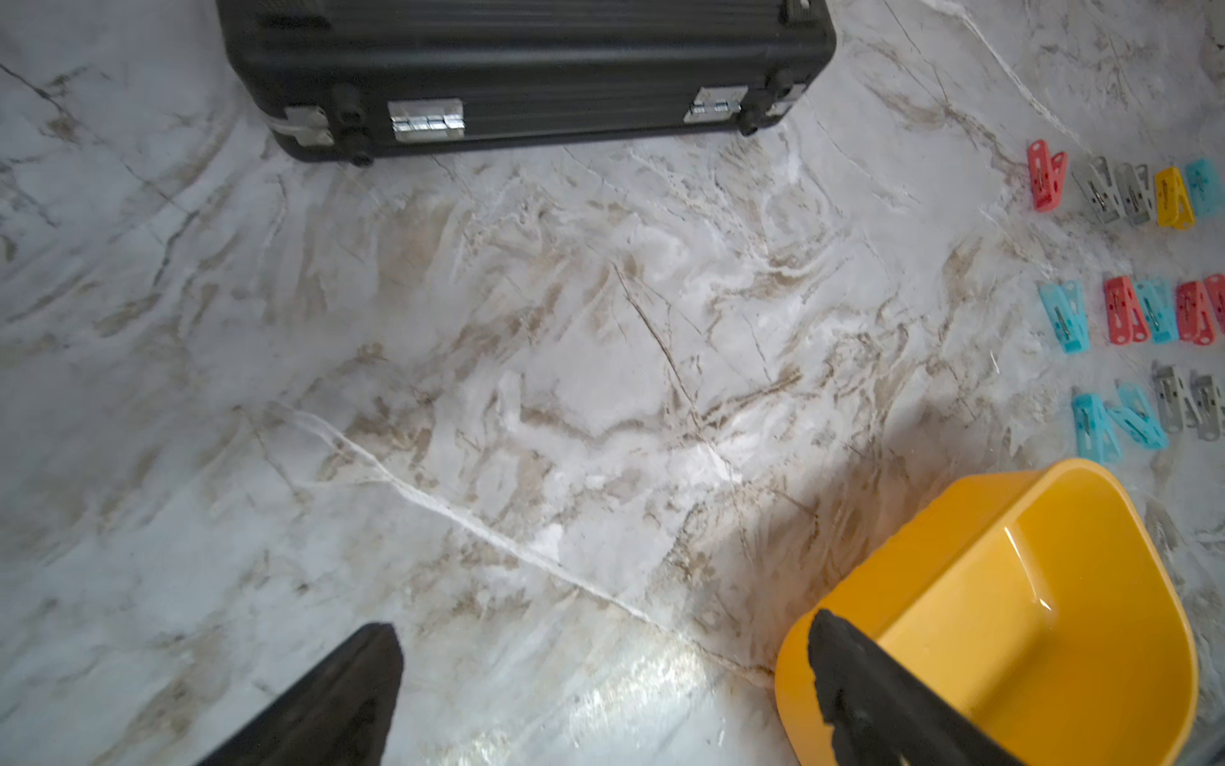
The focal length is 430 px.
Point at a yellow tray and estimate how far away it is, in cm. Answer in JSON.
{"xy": [1018, 599], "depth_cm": 30.4}
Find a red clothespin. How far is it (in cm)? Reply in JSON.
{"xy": [1048, 168], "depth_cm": 35.8}
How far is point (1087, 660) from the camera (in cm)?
28.4
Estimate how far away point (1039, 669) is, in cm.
29.4
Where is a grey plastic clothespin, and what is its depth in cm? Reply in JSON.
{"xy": [1091, 171], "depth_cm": 39.5}
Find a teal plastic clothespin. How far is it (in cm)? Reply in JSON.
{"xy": [1061, 296], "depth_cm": 35.0}
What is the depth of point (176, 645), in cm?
17.8
